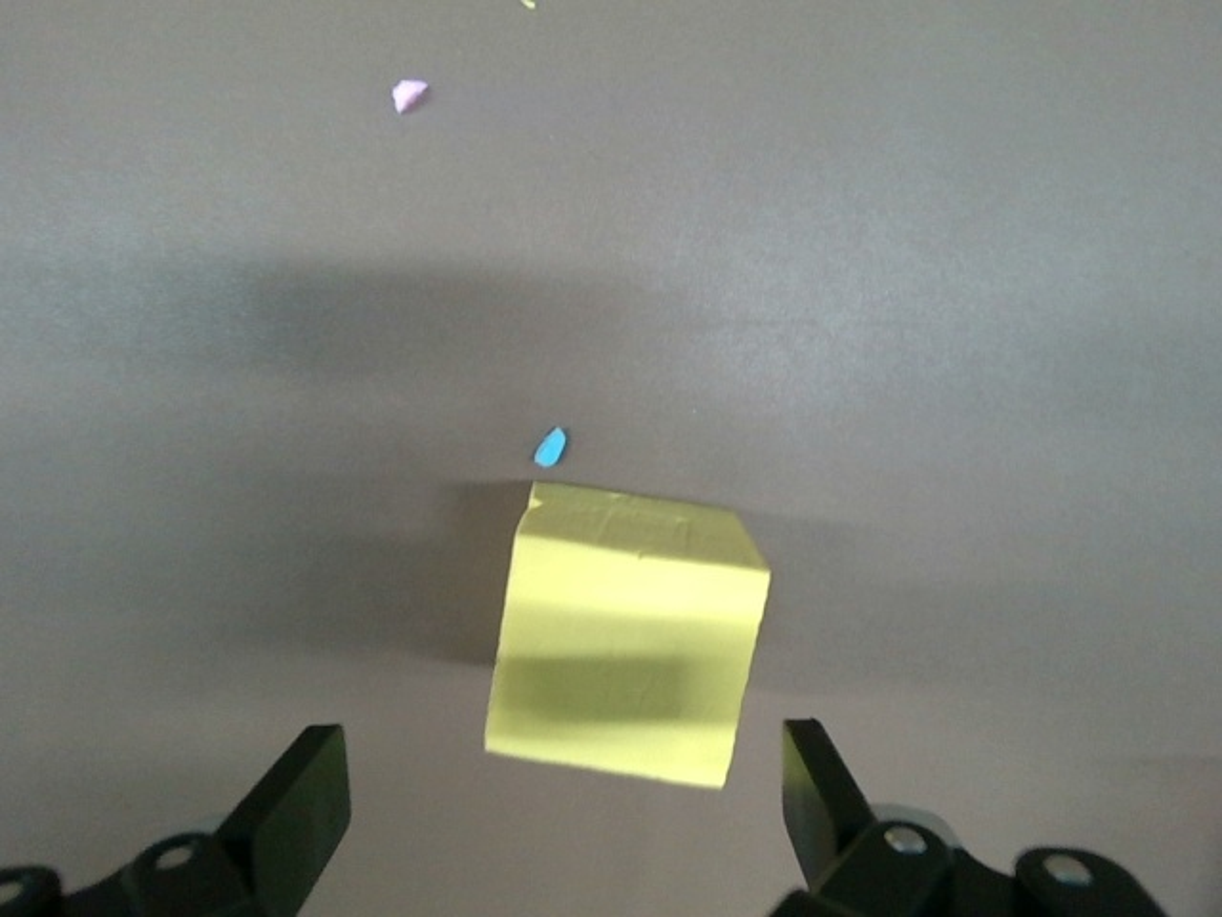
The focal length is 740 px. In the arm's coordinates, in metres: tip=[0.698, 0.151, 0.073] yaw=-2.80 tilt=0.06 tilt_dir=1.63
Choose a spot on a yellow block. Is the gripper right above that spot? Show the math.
Yellow block: pixel (634, 597)
Going straight down, the gripper lands at: (572, 682)
Offset right in the image ≈ 0.016 m
Offset up in the image ≈ 0.023 m
Image right, in the arm's axes = (cos(yaw), sin(yaw)) = (cos(-2.80), sin(-2.80)) = (-0.942, -0.335)
Image up, in the arm's axes = (-sin(yaw), cos(yaw)) = (0.335, -0.942)
Move = offset right × image right + offset up × image up = 0.016 × (-0.942, -0.335) + 0.023 × (0.335, -0.942) = (-0.007, -0.027) m
Target = tip + move = (0.698, 0.151) + (-0.007, -0.027) = (0.691, 0.124) m
Length of the move = √((-0.007)² + (-0.027)²) = 0.028 m
Lined up (within 0.02 m)? 0.028 ≥ 0.02, so no
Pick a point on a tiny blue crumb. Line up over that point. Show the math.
Tiny blue crumb: pixel (548, 453)
Going straight down, the gripper lands at: (572, 682)
Offset right in the image ≈ -0.010 m
Offset up in the image ≈ 0.050 m
Image right, in the arm's axes = (cos(yaw), sin(yaw)) = (cos(-2.80), sin(-2.80)) = (-0.942, -0.335)
Image up, in the arm's axes = (-sin(yaw), cos(yaw)) = (0.335, -0.942)
Move = offset right × image right + offset up × image up = -0.010 × (-0.942, -0.335) + 0.050 × (0.335, -0.942) = (0.026, -0.044) m
Target = tip + move = (0.698, 0.151) + (0.026, -0.044) = (0.724, 0.107) m
Length of the move = √(0.026² + (-0.044)²) = 0.051 m
Lined up to begin with (within 0.02 m)? 0.051 ≥ 0.02, so no
